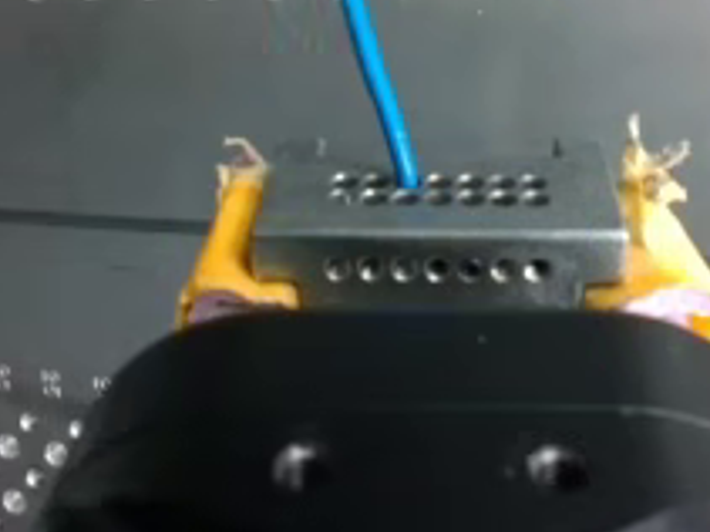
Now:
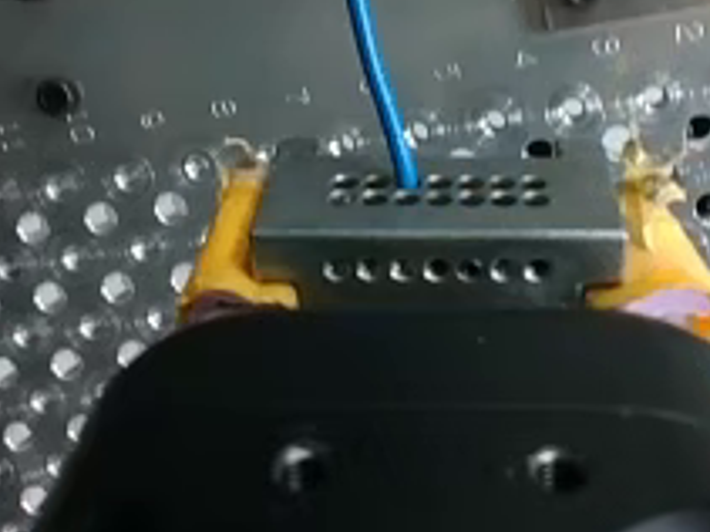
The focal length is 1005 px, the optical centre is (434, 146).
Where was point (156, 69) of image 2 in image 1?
out of view
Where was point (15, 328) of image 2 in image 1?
out of view
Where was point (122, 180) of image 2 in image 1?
out of view
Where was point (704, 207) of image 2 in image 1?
out of view
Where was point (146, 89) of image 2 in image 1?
out of view
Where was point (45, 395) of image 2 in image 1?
out of view
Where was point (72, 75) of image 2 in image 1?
out of view
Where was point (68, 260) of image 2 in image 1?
out of view
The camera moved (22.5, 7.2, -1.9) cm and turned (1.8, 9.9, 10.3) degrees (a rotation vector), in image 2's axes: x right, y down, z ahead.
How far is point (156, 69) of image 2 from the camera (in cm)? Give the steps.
In image 1: out of view, so can't triangulate
Depth: about 26.5 cm
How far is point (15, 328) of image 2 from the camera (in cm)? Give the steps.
In image 1: out of view, so can't triangulate
Depth: about 28.6 cm
